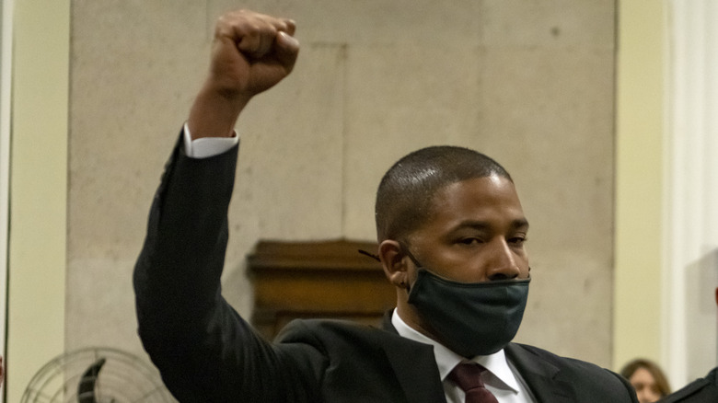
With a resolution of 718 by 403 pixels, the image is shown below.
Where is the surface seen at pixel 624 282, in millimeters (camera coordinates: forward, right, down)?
(11164, 1650, 506)

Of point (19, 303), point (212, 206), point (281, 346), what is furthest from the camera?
point (19, 303)

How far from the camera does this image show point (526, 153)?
11.1 metres

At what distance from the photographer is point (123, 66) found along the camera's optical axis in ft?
35.5

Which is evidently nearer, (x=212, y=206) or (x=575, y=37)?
(x=212, y=206)

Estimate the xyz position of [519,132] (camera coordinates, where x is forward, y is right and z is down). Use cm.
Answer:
(1116, 100, -43)

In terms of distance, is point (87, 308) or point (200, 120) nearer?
point (200, 120)

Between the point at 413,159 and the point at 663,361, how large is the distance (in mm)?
7182

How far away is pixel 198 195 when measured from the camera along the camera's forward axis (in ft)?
9.57

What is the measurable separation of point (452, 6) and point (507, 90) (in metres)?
0.64

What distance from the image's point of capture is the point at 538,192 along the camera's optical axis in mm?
11133

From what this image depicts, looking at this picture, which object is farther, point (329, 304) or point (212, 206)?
point (329, 304)

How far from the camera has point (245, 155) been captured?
10875 millimetres

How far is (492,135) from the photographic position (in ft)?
36.5

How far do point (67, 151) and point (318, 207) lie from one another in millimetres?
1553

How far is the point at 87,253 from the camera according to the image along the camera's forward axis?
10.7m

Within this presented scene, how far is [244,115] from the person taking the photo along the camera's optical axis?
11.0m

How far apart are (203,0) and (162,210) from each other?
810 centimetres

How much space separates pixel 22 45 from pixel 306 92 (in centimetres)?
174

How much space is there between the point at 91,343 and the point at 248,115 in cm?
168

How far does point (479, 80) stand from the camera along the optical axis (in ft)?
36.7

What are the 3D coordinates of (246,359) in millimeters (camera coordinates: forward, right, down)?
(3322, -209, 292)

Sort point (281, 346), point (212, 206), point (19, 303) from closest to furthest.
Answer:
point (212, 206) < point (281, 346) < point (19, 303)
